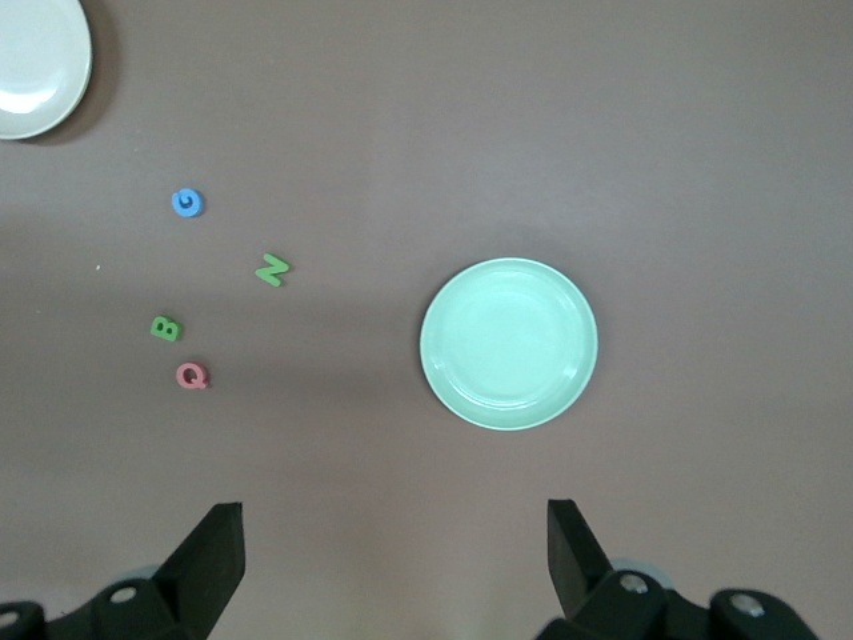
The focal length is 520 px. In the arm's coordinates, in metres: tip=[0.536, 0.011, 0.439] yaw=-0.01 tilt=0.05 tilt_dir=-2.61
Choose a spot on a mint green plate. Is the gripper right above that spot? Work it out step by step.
Mint green plate: at (508, 334)
Where the gripper would land: (433, 321)
Offset right in the picture ≈ 0.086 m
Offset up in the picture ≈ -0.018 m
Picture right, in the arm's axes = (cos(yaw), sin(yaw)) = (cos(-0.01), sin(-0.01)) = (1.000, -0.010)
Picture up, in the arm's axes = (-sin(yaw), cos(yaw)) = (0.010, 1.000)
Move = offset right × picture right + offset up × picture up = 0.086 × (1.000, -0.010) + (-0.018) × (0.010, 1.000) = (0.086, -0.019) m
Goal = tip + move = (0.536, 0.011) + (0.086, -0.019) = (0.622, -0.008) m
Distance to move = √(0.086² + (-0.019)²) = 0.088 m
Lined up (within 0.02 m)? 0.088 ≥ 0.02, so no
